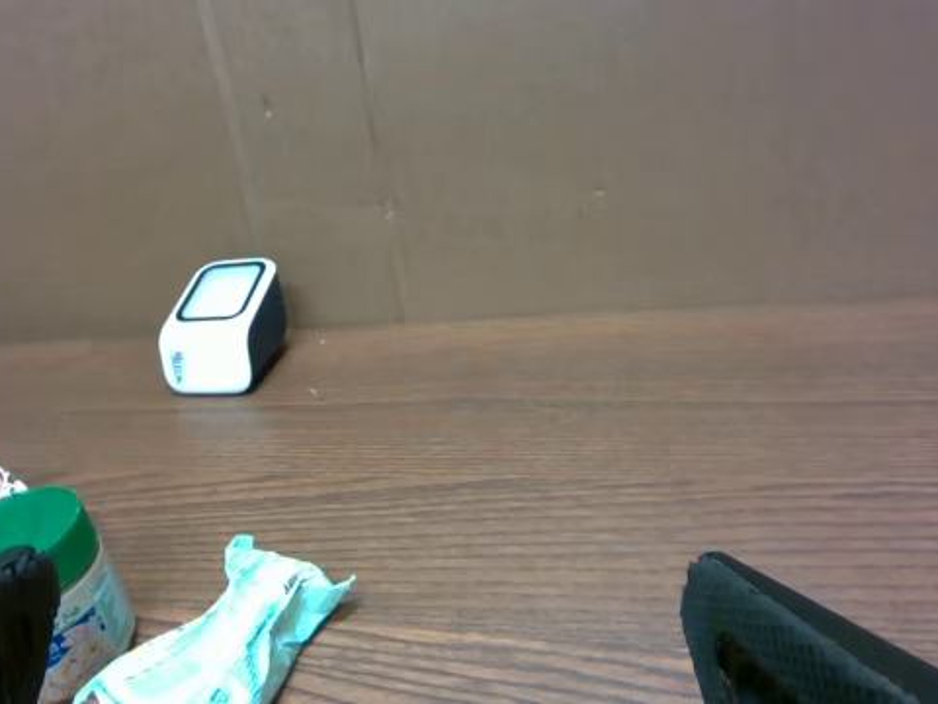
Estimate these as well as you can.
### If a waterline drawn on the image rose steadily from its bottom edge, which of the small jar at (x=40, y=519) or the green packet at (x=217, y=661) would it reach last?
The small jar.

### Suppose a robot labels objects in order along a horizontal pass, and the small jar at (x=40, y=519) gets an earlier label than the green packet at (x=217, y=661). Did it start at the right or left?
Left.

### Relative to the gripper in the camera image, which side does the green packet at (x=217, y=661) occupy, right or left?
Left.

### If this image were displayed normally, would the small jar at (x=40, y=519) show up on the right or left half?
Left.

